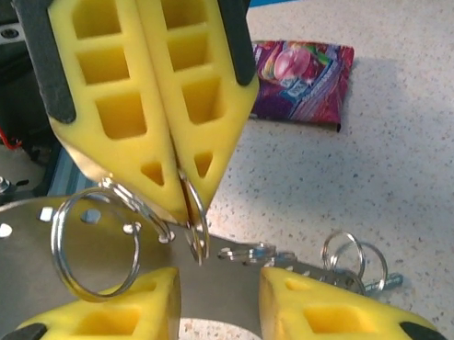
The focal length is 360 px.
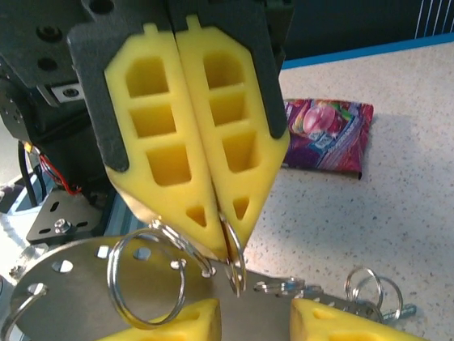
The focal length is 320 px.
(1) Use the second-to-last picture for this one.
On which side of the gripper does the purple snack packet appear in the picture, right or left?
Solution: right
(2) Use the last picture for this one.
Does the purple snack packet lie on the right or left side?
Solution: right
